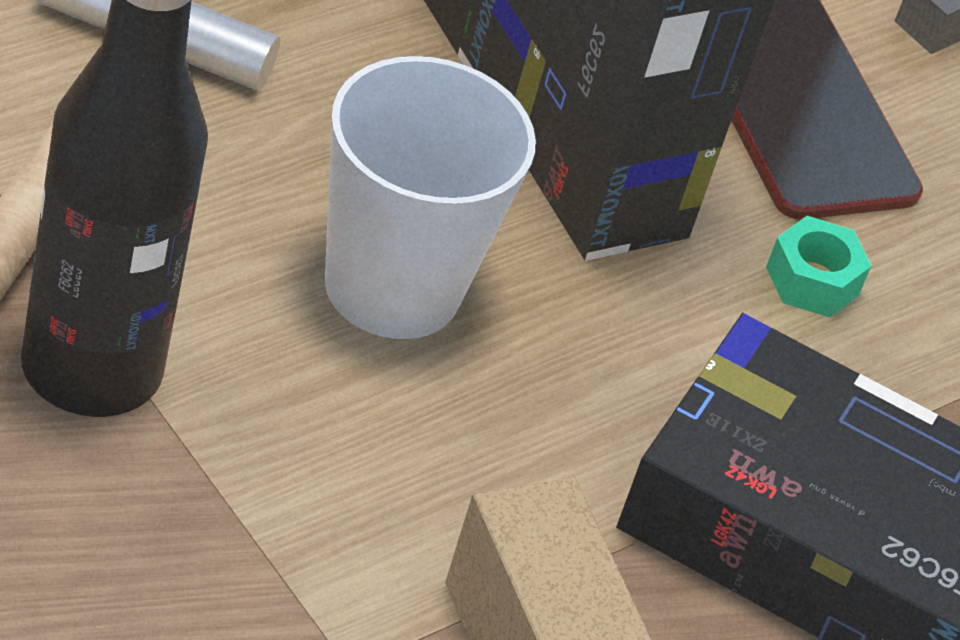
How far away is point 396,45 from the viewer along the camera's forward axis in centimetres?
148.8

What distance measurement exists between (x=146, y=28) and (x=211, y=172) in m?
0.249

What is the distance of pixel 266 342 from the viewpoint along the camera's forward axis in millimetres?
1346

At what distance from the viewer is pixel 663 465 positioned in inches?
50.40

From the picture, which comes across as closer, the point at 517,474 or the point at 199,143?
the point at 199,143

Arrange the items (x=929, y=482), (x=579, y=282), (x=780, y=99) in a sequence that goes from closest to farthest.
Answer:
(x=929, y=482)
(x=579, y=282)
(x=780, y=99)

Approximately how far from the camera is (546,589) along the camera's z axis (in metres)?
1.210

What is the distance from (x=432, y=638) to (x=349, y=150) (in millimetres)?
202

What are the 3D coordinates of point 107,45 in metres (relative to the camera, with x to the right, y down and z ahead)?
(-0.139, -0.102, 1.179)

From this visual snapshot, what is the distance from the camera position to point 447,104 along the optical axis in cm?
135.1

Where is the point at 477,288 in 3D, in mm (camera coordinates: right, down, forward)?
(-1, -14, 1392)

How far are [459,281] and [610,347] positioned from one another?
0.084m

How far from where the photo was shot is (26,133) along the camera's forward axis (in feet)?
4.597

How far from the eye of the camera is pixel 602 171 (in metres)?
1.383

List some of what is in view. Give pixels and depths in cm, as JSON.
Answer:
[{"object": "cup", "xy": [428, 149], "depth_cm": 136.7}]

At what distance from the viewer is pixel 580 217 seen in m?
1.411

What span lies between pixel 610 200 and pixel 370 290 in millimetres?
122

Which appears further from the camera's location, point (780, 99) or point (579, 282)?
point (780, 99)
